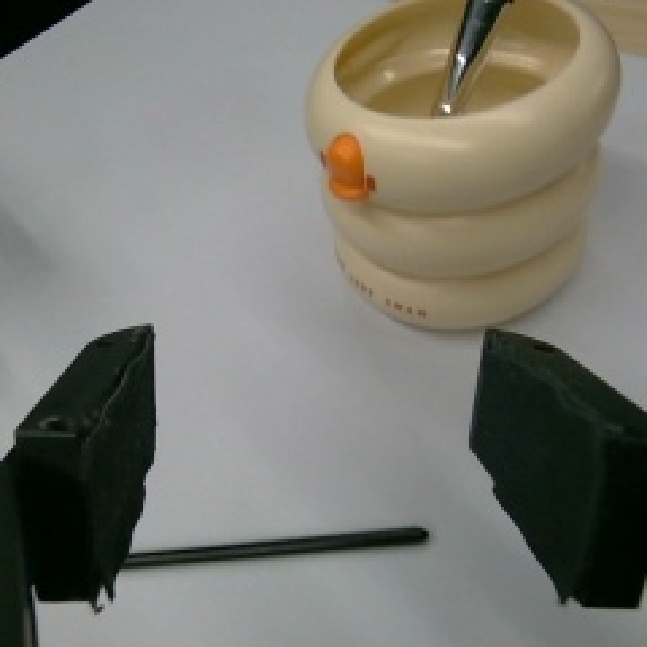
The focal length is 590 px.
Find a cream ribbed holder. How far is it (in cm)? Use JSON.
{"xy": [459, 192], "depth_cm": 18.0}
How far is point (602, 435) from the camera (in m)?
0.07
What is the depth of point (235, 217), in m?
0.32
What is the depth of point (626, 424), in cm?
6.9
